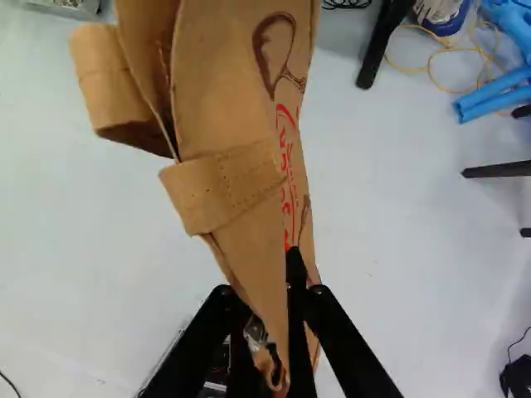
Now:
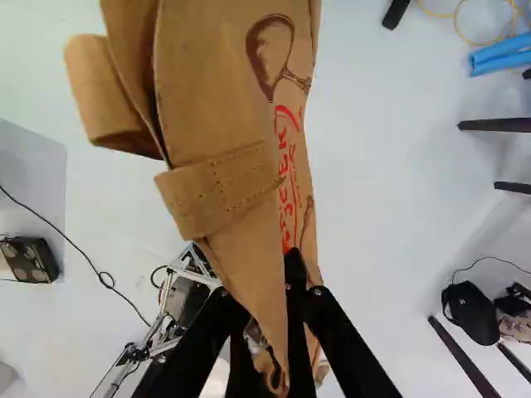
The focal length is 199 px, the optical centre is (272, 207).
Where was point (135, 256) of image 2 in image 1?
[77, 388]
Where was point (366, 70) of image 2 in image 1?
[348, 130]
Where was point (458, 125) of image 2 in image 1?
[462, 173]
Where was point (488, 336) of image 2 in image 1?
out of view
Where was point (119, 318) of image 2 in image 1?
out of view
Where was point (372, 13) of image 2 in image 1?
[344, 77]
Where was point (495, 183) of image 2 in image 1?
[521, 231]
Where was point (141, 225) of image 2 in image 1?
[84, 343]
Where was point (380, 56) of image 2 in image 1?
[360, 115]
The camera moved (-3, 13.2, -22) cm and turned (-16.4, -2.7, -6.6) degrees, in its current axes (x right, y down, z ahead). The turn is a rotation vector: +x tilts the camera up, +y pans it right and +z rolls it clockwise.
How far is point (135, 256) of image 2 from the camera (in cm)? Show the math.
Match in image 1: (77, 388)
Lens distortion: too large to triangulate
Estimated depth ~ 138.7 cm
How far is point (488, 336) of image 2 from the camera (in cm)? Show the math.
Match in image 1: out of view, so can't triangulate
Estimated depth ~ 112.6 cm
